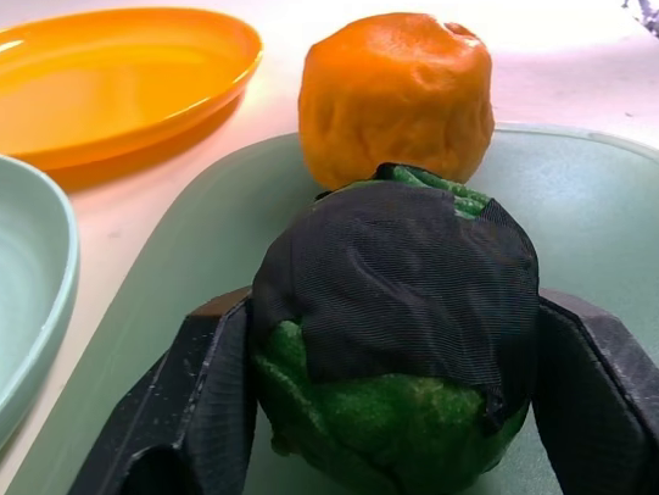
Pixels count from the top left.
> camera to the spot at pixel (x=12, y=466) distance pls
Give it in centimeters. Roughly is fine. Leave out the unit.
11
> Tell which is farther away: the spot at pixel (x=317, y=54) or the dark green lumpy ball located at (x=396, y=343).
spot at pixel (x=317, y=54)
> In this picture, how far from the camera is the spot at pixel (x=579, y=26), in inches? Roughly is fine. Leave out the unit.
13
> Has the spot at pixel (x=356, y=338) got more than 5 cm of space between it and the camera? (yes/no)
Yes.
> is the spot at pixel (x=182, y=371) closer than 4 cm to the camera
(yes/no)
No.
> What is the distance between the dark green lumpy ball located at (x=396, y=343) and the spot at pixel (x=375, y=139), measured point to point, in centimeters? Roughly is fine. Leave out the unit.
9
